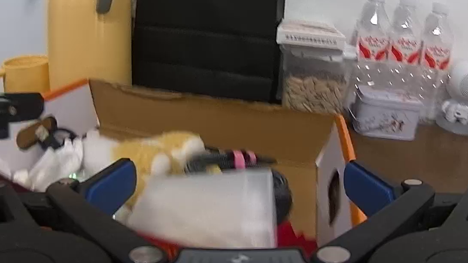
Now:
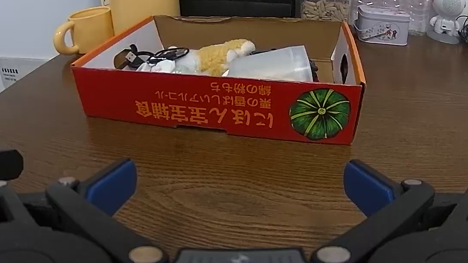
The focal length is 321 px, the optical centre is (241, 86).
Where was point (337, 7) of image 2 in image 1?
[330, 88]
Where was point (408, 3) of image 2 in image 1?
[418, 84]
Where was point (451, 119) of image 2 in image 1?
out of view
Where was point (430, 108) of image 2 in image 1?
hidden
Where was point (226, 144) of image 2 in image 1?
out of view
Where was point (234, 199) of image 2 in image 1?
out of view
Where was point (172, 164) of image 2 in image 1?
out of view
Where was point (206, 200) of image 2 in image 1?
out of view
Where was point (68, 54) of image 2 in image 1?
out of view
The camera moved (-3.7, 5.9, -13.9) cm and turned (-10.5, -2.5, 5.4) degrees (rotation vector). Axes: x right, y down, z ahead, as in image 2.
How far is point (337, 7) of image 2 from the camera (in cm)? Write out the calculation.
In image 1: (330, 88)
Lens distortion: too large to triangulate
Depth ≈ 59.4 cm
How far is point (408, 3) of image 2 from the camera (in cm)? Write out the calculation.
In image 1: (418, 84)
Lens distortion: too large to triangulate
Depth ≈ 62.0 cm
